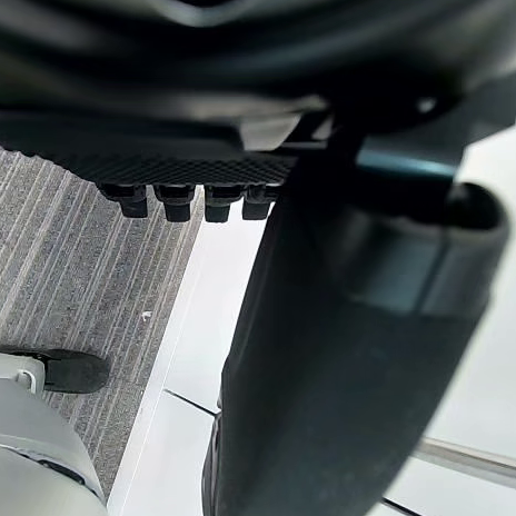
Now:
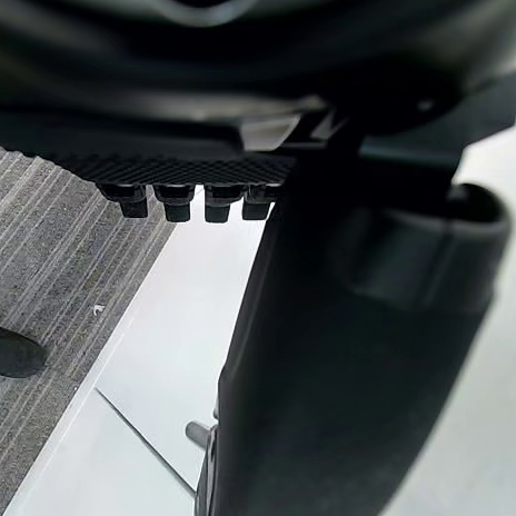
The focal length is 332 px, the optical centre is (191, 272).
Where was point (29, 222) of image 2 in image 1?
[68, 246]
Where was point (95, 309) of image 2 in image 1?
[143, 316]
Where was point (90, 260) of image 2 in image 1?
[130, 271]
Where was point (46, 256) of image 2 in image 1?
[89, 274]
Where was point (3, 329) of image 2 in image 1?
[67, 350]
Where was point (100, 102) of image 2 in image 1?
on the gripper
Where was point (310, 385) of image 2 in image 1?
on the gripper
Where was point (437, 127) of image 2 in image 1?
on the gripper
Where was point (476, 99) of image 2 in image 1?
on the gripper
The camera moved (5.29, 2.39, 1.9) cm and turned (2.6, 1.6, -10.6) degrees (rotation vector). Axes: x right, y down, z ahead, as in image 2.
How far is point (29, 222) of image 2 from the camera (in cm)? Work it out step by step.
Same point in image 1: (68, 246)
Lens distortion: small
Without the rotation = (68, 246) rotated by (-2.6, -1.6, 10.6) degrees = (63, 238)
Disparity in x = 63 - 29 = 34 px
Pixels from centre = 63 - 191 = -128 px
Depth = (focal length * move right - pixels from centre * move ahead) / disparity = (332 * 5.29 - (-128) * 1.9) / 34 = (1756.28 - (-243.2)) / 34 = 1999.48 / 34 = 58.8 cm
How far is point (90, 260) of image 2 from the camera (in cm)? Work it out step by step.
Same point in image 1: (130, 271)
Lens distortion: small
Without the rotation = (130, 271) rotated by (-2.6, -1.6, 10.6) degrees = (120, 274)
Disparity in x = 120 - 90 = 30 px
Pixels from centre = 120 - 191 = -71 px
Depth = (focal length * move right - pixels from centre * move ahead) / disparity = (332 * 5.29 - (-71) * 1.9) / 30 = (1756.28 - (-134.9)) / 30 = 1891.18 / 30 = 63.0 cm
